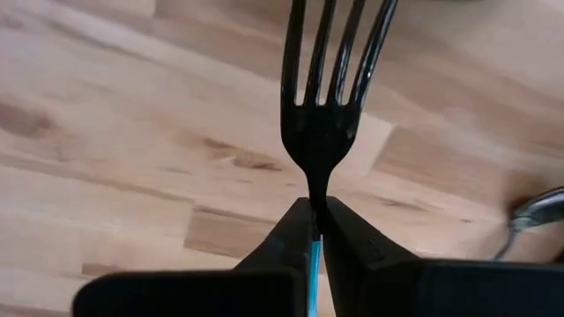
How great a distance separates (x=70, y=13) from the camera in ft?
0.435

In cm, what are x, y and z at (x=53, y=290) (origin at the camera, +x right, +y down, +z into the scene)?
(-17.1, 9.6, 20.7)

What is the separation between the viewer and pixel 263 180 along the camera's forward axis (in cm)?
18.5

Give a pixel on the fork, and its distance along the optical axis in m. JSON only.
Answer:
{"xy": [322, 114], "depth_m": 0.096}

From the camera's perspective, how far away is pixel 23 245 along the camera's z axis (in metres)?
0.187

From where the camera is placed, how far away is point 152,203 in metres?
0.184

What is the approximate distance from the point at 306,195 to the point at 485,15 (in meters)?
0.145

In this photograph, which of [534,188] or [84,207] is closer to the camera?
[84,207]

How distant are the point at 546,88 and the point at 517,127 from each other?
0.089 feet

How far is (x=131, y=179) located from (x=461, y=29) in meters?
0.209

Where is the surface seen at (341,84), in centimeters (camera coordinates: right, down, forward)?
(1.8, -2.5, 9.3)

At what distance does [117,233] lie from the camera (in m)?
0.192

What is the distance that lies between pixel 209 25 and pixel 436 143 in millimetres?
155

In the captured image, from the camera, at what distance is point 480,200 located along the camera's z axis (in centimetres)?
21.3

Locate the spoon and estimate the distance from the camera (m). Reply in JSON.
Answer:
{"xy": [533, 216], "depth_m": 0.220}

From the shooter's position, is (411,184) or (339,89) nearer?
(339,89)

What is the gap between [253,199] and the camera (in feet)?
0.626

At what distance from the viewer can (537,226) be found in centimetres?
23.3

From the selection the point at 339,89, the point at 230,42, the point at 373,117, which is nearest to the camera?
the point at 339,89
